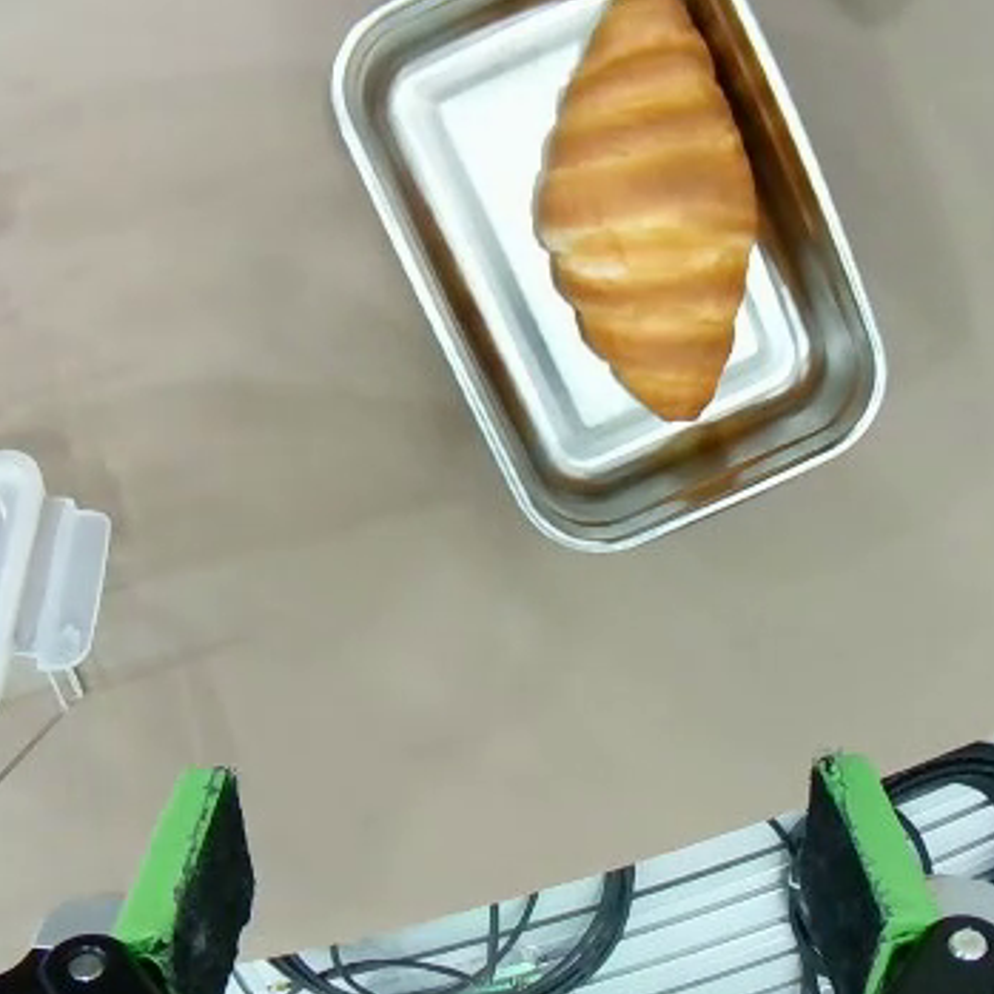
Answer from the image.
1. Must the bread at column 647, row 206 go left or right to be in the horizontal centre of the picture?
left
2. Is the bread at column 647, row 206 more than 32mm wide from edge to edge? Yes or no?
yes
